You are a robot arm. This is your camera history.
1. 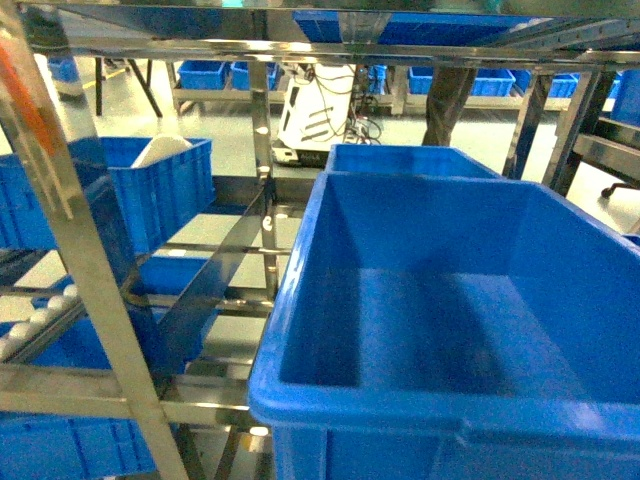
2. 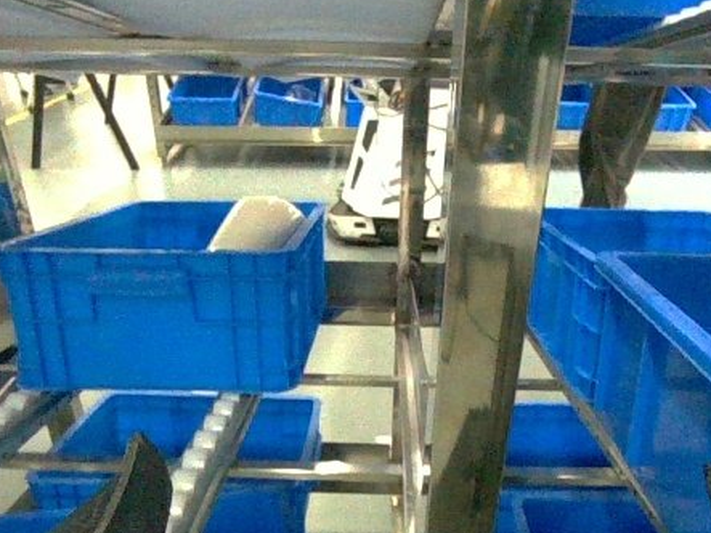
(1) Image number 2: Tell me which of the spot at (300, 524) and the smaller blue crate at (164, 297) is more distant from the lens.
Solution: spot at (300, 524)
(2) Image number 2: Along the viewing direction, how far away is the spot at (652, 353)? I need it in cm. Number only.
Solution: 50.7
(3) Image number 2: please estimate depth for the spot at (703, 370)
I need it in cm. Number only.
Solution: 39.1
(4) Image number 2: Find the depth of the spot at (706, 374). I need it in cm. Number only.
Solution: 38.5
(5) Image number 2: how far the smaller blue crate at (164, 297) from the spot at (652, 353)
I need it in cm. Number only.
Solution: 46.6
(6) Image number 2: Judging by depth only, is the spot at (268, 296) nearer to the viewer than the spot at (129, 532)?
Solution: No.
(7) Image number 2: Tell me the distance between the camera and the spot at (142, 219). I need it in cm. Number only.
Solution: 103.9
